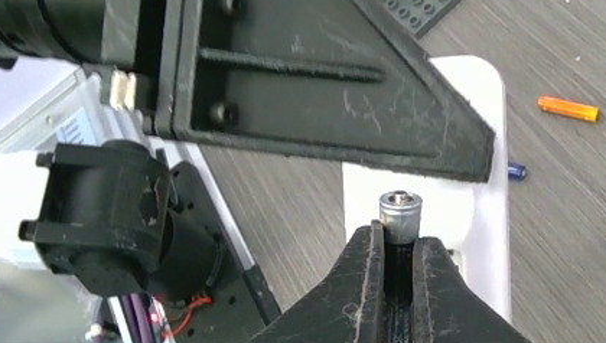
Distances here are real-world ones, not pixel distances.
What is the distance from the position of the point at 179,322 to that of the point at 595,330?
0.304m

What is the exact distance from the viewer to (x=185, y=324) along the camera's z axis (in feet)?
1.618

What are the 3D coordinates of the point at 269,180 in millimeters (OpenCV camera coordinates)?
(-26, 8, 528)

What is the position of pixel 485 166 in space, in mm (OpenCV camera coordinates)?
(48, -1, 160)

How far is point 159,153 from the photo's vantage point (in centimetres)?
59.8

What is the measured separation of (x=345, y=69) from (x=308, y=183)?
341 mm

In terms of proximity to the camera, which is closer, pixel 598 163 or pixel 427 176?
pixel 427 176

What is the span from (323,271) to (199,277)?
0.093 m

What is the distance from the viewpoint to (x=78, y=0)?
0.635 ft

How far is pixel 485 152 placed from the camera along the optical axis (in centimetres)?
15.9

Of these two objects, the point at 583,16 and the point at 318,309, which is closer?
the point at 318,309

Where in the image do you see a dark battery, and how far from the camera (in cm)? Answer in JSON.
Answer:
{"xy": [397, 215], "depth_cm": 13.4}

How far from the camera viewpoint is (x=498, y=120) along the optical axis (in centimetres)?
17.0

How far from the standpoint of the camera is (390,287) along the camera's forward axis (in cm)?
13.2

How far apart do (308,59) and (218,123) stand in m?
0.030

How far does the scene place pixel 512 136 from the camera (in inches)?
17.03

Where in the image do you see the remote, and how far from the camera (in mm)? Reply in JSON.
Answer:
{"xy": [491, 247], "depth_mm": 173}

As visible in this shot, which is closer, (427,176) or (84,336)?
(427,176)

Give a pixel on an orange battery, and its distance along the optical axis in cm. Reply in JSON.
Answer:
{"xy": [567, 110], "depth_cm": 41.0}

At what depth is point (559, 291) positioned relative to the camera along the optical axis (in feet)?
1.216
